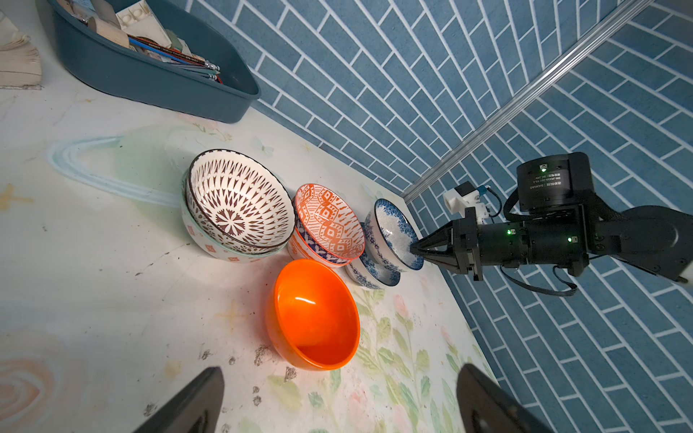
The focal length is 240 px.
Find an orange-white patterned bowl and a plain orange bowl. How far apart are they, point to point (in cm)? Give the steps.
Orange-white patterned bowl: at (328, 218), depth ≈ 37.6 cm
Plain orange bowl: at (311, 313), depth ≈ 29.4 cm
Gap in the image plane ≈ 11.2 cm
Depth gap = 37.6 - 29.4 = 8.2 cm
Total distance = √(gap in the image plane² + depth gap²) = √(11.2² + 8.2²) = 13.9 cm
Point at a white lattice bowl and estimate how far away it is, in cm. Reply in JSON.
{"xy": [236, 197], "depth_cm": 29.2}
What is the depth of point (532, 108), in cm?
70.0
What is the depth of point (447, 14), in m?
0.505
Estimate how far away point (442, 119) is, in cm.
72.2
